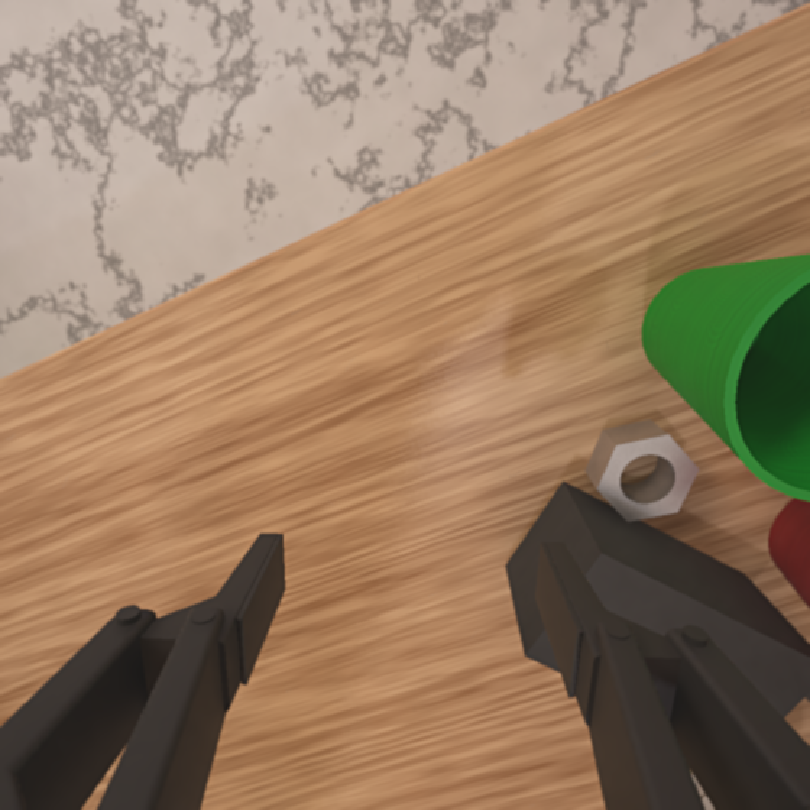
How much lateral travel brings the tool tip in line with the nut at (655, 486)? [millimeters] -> Close to 113 millimeters right.
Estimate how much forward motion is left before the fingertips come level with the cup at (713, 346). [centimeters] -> Approximately 3.4 centimeters.
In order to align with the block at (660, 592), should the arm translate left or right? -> From what I can see, right.
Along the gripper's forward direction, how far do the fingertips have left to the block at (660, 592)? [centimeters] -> About 5.3 centimeters.
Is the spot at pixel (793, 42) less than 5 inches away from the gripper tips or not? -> No
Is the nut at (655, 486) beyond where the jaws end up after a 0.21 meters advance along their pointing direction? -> No
